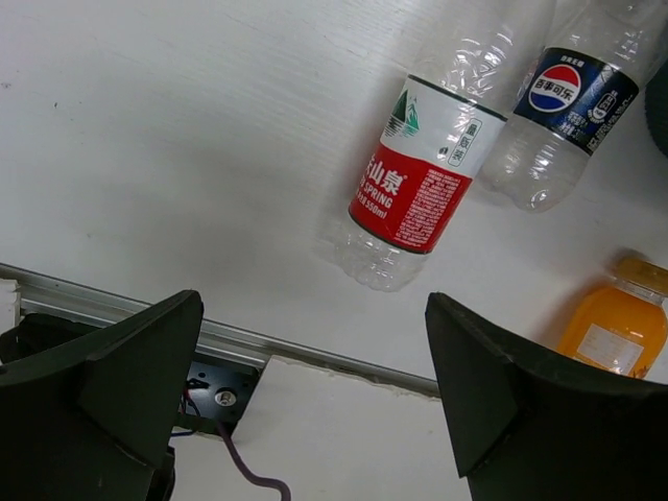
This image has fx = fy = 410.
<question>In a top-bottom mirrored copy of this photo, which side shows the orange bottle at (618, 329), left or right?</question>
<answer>right</answer>
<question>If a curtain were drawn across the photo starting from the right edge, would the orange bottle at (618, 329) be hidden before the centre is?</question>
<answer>yes</answer>
